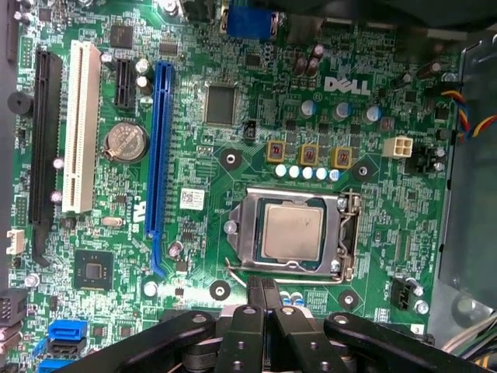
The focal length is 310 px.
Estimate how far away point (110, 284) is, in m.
0.17
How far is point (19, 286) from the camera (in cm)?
17.0
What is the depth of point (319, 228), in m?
0.17
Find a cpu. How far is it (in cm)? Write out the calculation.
Pixel: (293, 231)
Opposite edges: (263, 229), (321, 234)
Apparent size = sqrt((321 - 263)**2 + (234 - 229)**2) = 58 px
Real size ~ 3.2 cm
Depth = focal length * real size / apparent size = 310 * 3.2 / 58 = 17.1 cm
